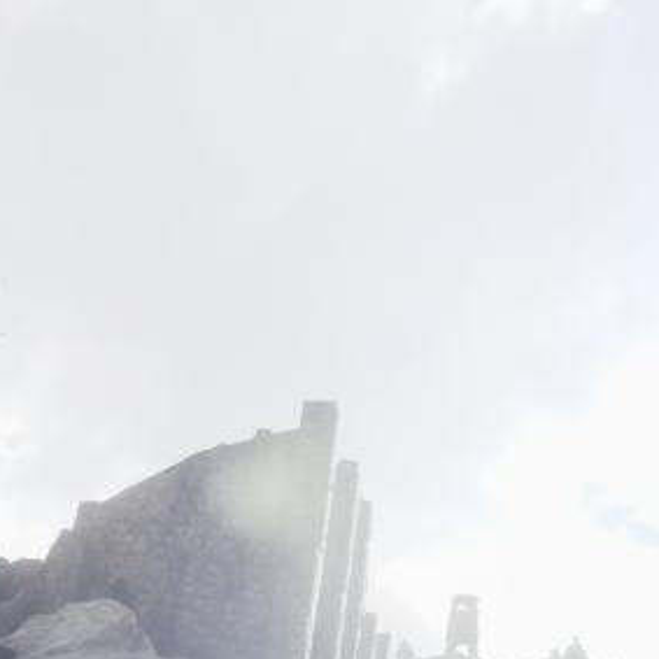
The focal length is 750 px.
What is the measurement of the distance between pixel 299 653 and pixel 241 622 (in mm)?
2525

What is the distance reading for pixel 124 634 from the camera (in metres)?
20.1

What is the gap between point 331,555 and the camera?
30138mm

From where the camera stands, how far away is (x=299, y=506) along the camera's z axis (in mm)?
27259

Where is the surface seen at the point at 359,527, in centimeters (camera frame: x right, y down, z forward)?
(137, 1002, 3590)

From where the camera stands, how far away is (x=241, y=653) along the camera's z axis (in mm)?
24408

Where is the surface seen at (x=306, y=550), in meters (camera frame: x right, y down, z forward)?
(-0.86, 8.24, 26.17)

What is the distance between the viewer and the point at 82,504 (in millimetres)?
29051

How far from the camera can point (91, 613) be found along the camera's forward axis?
21.3m

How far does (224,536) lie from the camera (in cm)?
2734

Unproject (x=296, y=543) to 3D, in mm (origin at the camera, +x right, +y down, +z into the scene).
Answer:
(-1208, 8062, 26402)

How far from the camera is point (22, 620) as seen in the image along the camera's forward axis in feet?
86.5

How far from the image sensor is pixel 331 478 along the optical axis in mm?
28598
